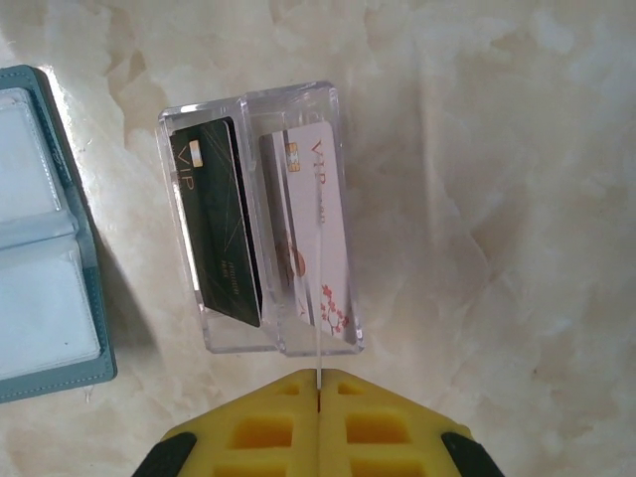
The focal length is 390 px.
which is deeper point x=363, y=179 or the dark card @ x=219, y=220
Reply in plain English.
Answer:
Point x=363, y=179, I'd say.
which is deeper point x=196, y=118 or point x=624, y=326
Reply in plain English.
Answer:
Point x=624, y=326, I'd say.
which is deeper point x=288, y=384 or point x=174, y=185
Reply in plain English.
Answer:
Point x=174, y=185, I'd say.
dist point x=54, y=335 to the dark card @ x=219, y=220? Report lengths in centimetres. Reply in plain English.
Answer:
10.7 centimetres
